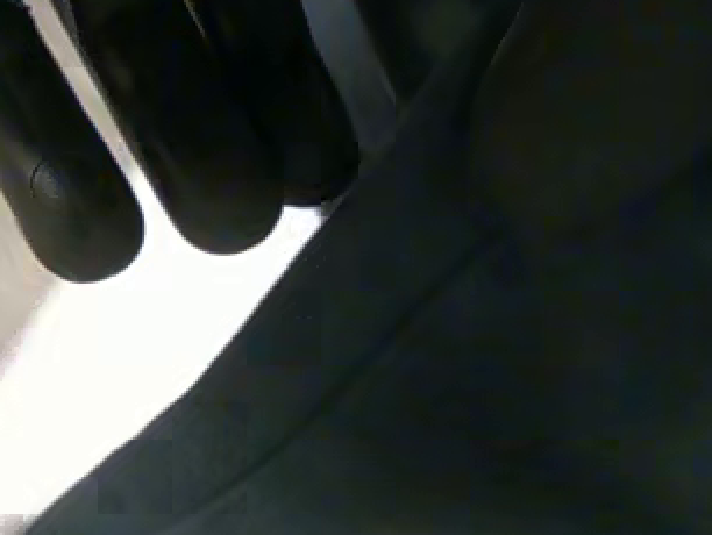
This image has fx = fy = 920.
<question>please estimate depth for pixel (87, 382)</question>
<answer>Around 43.8cm</answer>
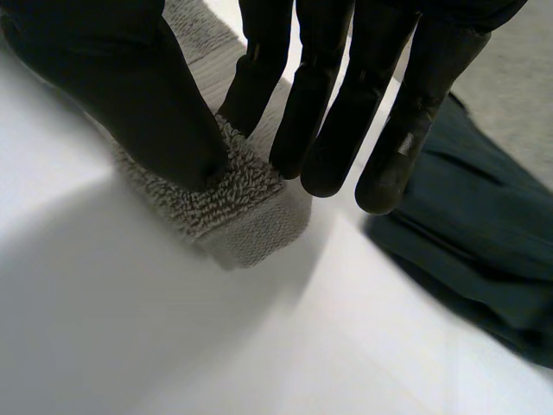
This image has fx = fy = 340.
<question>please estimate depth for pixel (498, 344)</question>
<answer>Around 23.4cm</answer>
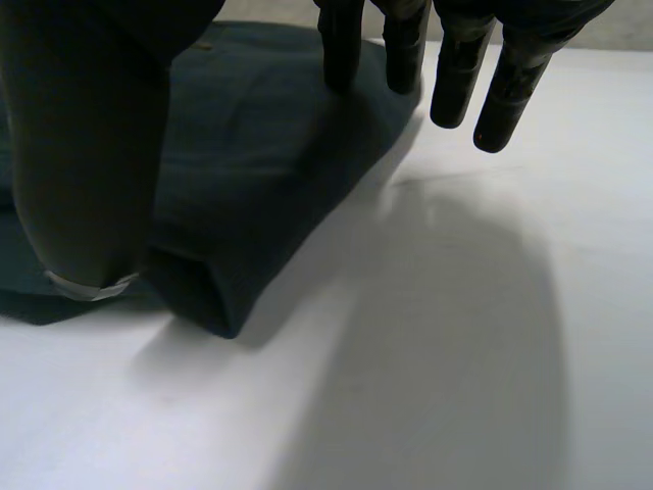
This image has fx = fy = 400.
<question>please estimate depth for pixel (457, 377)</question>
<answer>Around 11.7cm</answer>
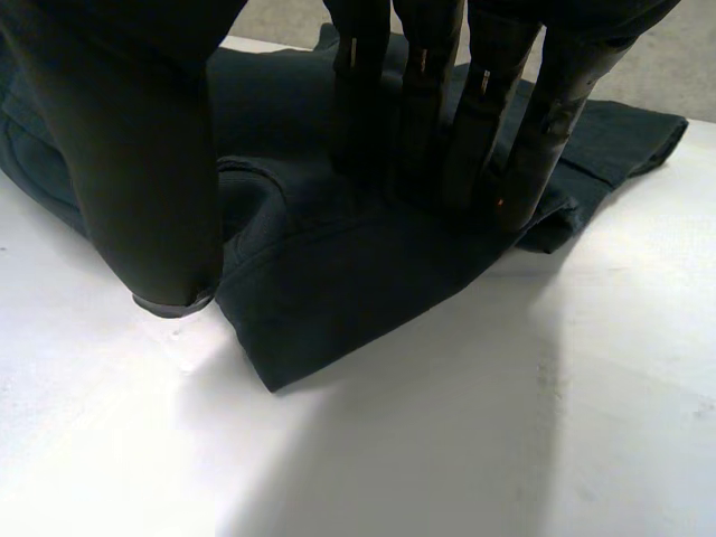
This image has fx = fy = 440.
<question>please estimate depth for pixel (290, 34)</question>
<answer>Around 72.7cm</answer>
